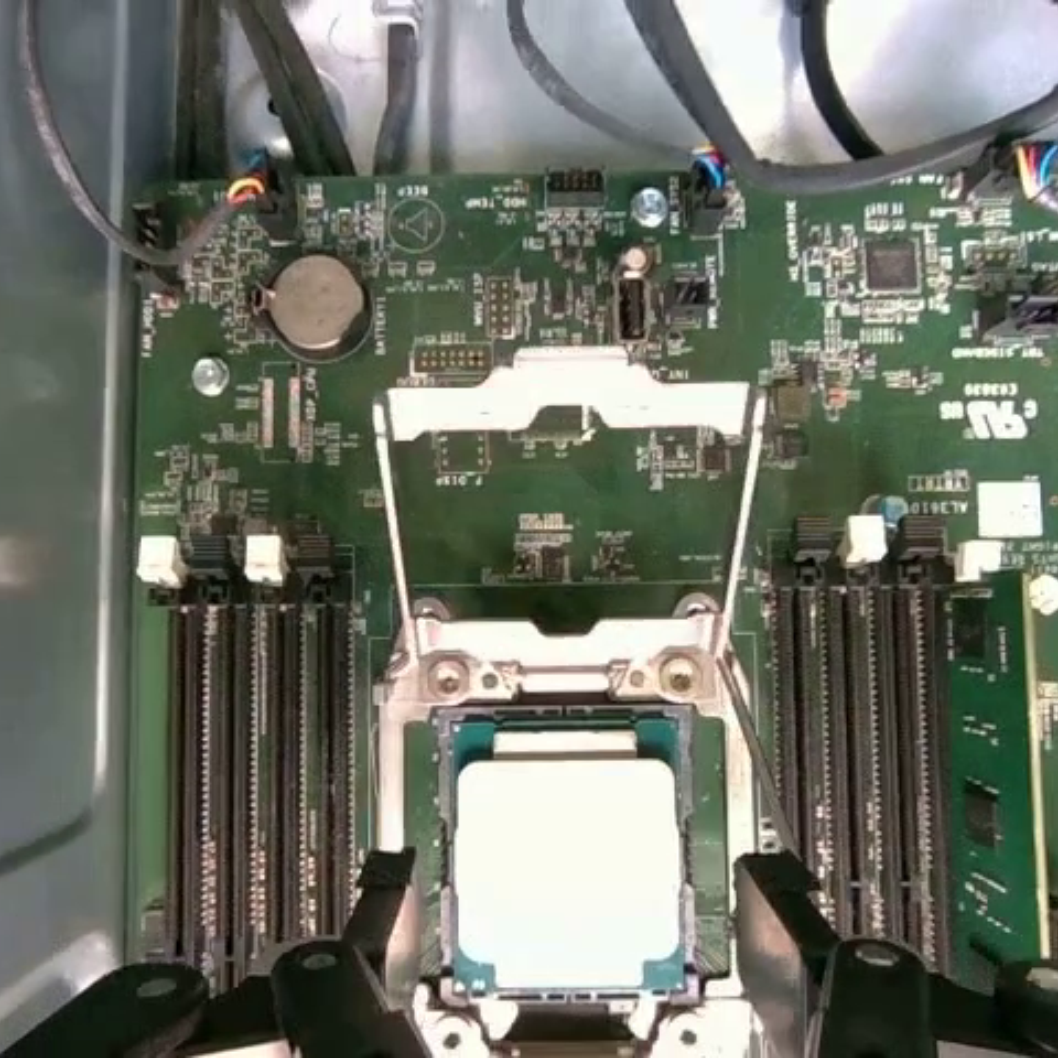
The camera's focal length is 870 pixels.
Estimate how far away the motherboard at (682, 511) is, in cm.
17.9
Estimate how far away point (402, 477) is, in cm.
18.4
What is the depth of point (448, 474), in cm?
18.4
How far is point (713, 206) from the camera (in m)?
0.18
